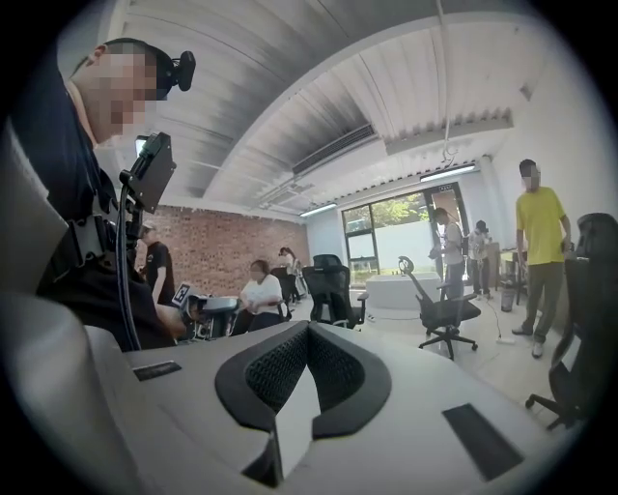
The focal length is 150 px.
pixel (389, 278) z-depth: 3.86 m.
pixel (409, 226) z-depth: 5.05 m.
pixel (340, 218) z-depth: 6.84 m.
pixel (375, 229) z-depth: 6.00 m.
